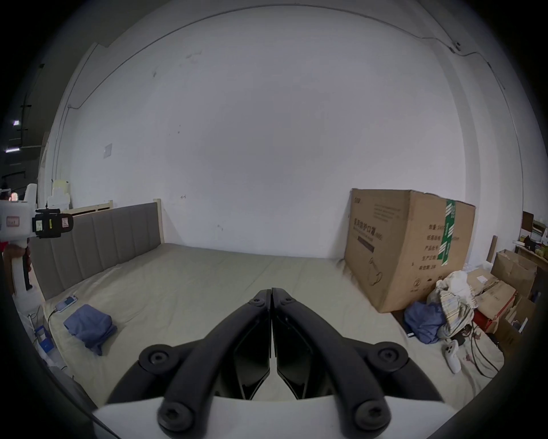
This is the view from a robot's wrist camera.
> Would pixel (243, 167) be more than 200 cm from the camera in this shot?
no
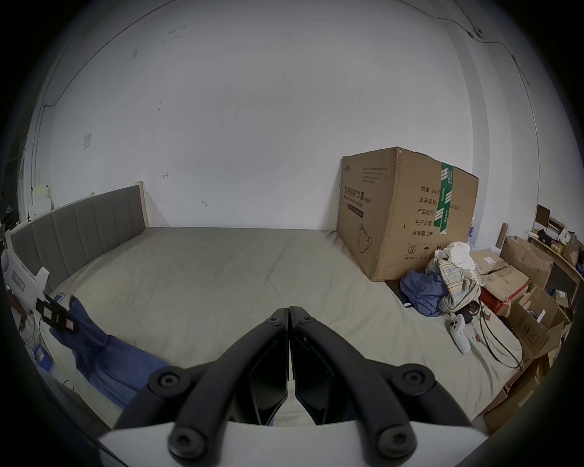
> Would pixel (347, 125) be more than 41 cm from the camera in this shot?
yes
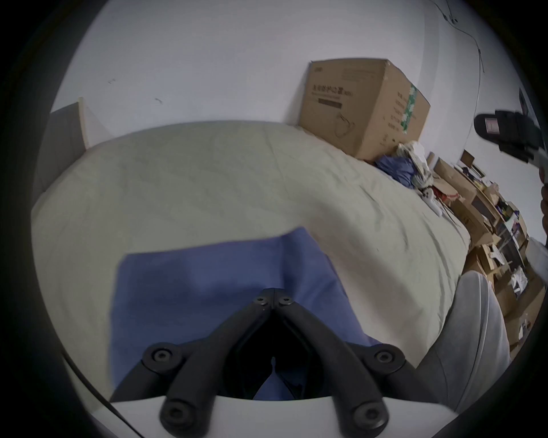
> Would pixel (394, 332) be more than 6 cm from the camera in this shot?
yes
